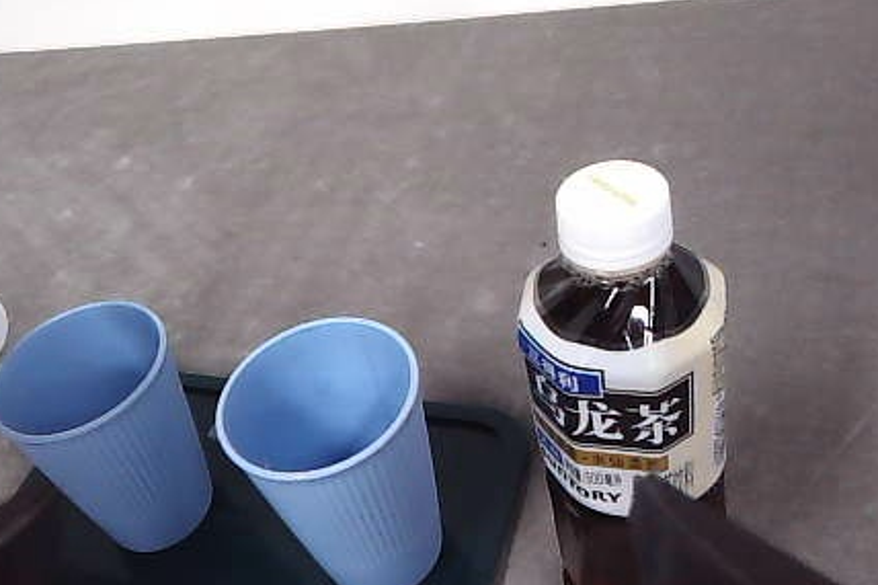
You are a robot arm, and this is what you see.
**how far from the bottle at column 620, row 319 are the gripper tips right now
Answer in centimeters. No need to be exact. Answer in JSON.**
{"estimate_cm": 16}

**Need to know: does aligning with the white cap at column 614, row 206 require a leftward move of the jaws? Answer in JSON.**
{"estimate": false}

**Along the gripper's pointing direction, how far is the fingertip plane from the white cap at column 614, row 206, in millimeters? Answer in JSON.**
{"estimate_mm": 136}

